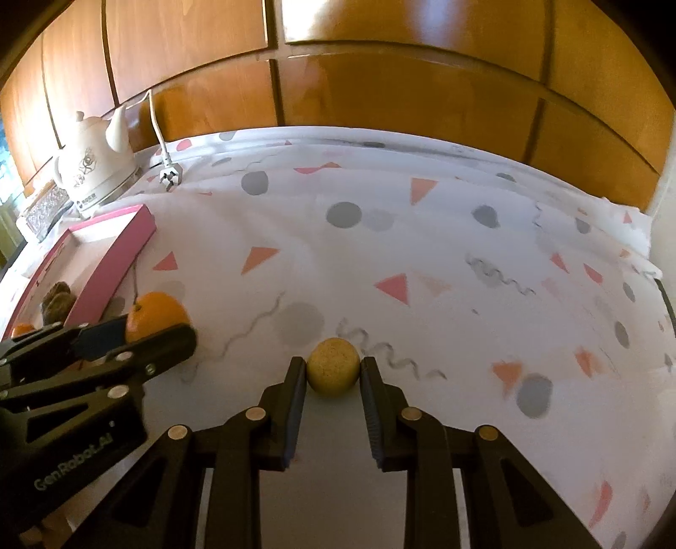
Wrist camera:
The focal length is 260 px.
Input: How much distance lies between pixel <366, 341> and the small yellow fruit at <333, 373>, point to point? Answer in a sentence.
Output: distance from pixel <366, 341> to the small yellow fruit at <333, 373> is roughly 1.6 inches
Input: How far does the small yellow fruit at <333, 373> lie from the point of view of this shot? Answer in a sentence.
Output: The small yellow fruit at <333, 373> has a depth from the camera of 4.3 inches.
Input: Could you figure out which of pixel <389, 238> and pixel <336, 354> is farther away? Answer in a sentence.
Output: Comparing pixel <389, 238> with pixel <336, 354>, the object at greater depth is pixel <389, 238>.
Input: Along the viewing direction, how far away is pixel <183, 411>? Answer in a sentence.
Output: Pixel <183, 411> lies at roughly 4.5 inches from the camera.
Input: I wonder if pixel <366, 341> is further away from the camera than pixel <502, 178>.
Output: no
